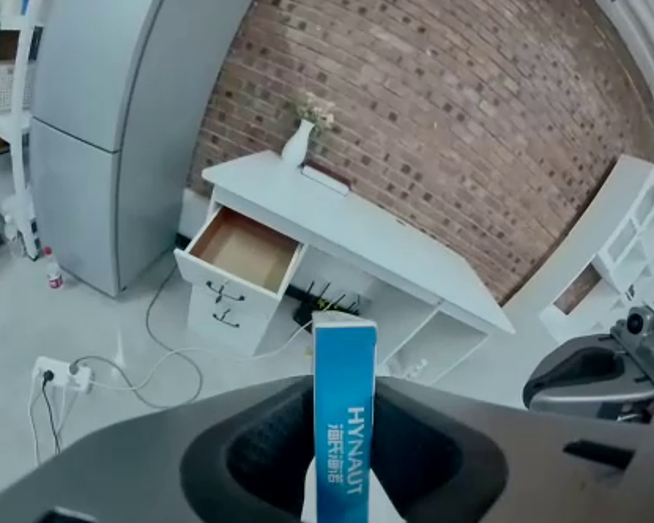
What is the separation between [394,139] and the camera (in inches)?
43.15

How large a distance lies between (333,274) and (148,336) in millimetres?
1014

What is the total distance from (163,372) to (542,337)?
2.087 meters

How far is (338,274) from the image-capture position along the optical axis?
1418 millimetres

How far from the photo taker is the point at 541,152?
1.012 meters

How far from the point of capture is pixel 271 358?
1.147 meters

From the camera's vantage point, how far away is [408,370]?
3.927 feet

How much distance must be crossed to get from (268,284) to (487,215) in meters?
1.296

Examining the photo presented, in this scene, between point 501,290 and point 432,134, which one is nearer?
point 432,134

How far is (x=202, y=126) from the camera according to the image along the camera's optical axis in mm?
1102

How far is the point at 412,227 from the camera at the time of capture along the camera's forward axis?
1270mm

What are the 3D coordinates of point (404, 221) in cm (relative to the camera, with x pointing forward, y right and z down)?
(130.5, 43.8, -23.1)

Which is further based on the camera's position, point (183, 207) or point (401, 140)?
point (183, 207)

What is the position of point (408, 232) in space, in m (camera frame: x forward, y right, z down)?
(1.171, 0.418, -0.150)

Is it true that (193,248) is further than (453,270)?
No

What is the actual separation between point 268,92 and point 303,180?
51.5 centimetres

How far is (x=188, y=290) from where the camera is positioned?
1.213m
